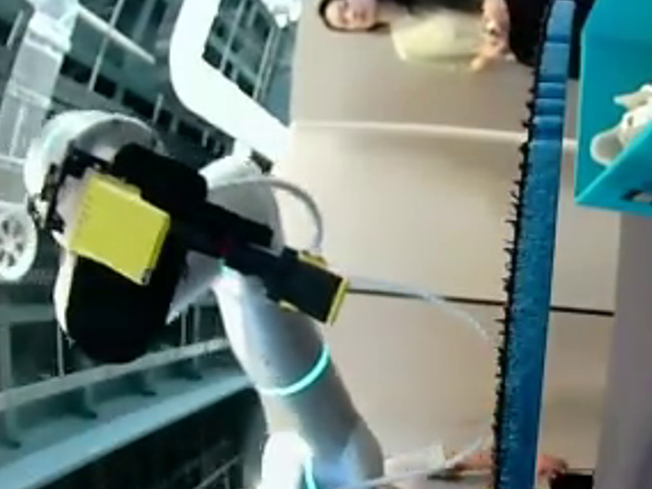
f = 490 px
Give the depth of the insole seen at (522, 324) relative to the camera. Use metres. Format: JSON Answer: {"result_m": 0.07}
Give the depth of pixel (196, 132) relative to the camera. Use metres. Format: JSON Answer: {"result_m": 5.91}
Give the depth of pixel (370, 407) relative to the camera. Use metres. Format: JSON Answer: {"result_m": 1.79}
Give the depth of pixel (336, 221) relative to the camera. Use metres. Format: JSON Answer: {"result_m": 1.79}
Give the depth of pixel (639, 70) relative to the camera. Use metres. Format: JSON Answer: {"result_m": 0.60}
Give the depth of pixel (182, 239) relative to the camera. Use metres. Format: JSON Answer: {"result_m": 0.25}
